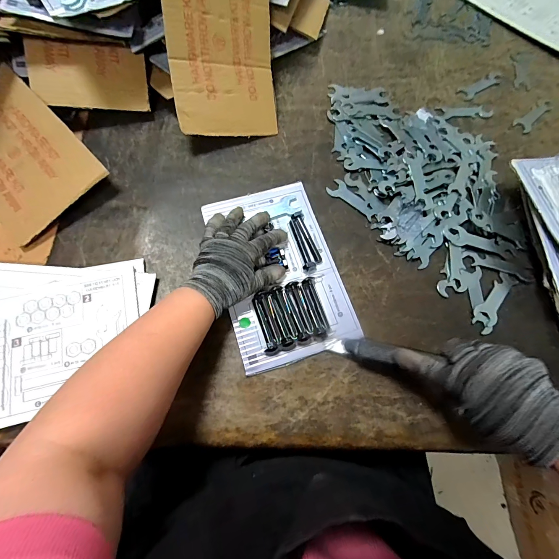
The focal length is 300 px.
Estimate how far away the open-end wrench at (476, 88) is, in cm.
51.0
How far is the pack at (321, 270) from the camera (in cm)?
39.1
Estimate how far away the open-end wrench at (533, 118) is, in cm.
49.1
